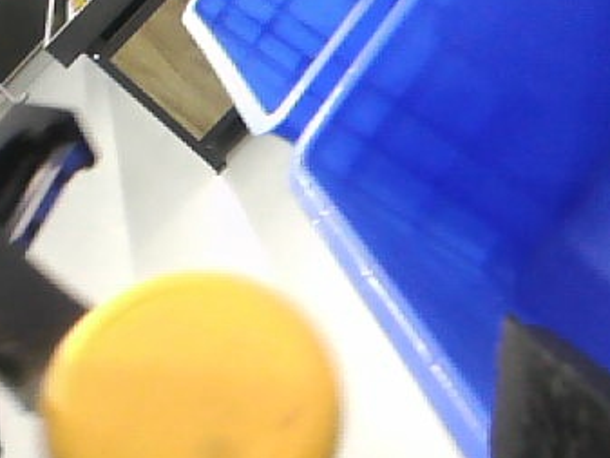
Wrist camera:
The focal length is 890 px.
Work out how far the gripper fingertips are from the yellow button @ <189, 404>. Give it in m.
0.010

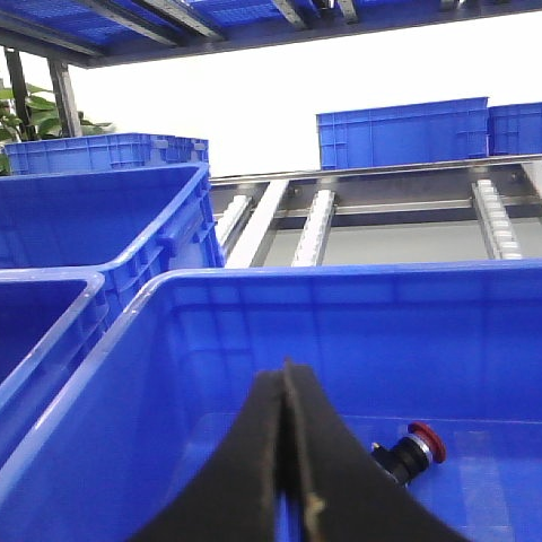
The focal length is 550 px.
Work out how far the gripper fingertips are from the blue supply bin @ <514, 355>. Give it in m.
0.406

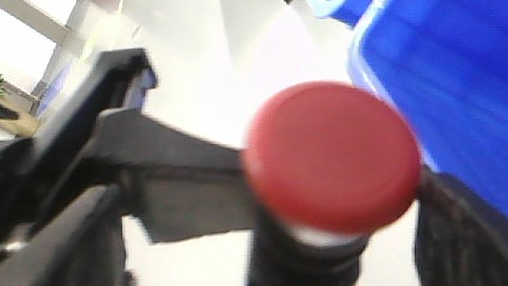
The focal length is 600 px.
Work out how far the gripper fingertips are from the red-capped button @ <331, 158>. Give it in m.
0.017

